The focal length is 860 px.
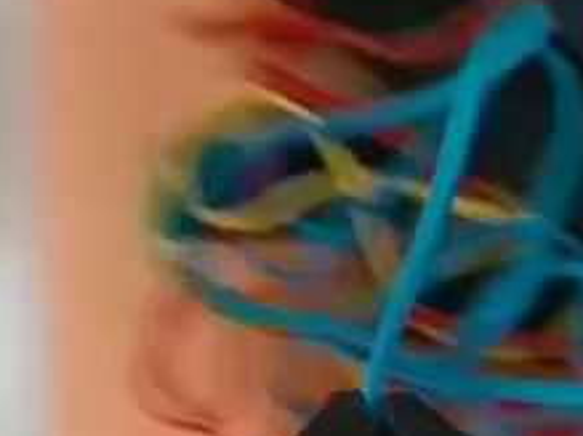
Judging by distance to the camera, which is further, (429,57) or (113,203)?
(113,203)

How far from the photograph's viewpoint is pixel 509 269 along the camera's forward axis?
0.499 ft

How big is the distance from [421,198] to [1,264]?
124 millimetres

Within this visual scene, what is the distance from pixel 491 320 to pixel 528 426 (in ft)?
0.080

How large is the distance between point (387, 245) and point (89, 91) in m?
0.101

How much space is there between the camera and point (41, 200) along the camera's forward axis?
22.7 cm

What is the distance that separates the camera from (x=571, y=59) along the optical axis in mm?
158

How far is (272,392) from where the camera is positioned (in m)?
0.191

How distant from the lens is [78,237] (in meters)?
0.222

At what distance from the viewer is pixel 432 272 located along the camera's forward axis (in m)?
0.159

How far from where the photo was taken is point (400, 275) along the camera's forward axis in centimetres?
16.1

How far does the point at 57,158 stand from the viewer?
8.89 inches

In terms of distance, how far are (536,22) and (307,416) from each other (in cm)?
9.5

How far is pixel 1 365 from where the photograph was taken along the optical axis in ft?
0.743

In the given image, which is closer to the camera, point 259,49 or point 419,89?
point 419,89

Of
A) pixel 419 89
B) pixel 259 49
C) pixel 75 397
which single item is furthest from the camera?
pixel 75 397

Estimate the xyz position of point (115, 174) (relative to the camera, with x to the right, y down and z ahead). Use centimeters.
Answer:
(-4.4, -1.1, 22.0)

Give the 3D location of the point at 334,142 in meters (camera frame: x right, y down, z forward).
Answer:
(0.008, -0.014, 0.162)

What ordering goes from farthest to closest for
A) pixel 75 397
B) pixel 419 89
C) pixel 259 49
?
pixel 75 397
pixel 259 49
pixel 419 89

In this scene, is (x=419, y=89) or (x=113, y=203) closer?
(x=419, y=89)

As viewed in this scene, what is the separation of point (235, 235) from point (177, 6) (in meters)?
0.080

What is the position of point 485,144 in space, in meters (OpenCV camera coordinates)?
(0.036, -0.013, 0.160)

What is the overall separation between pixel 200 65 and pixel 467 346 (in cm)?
9.8
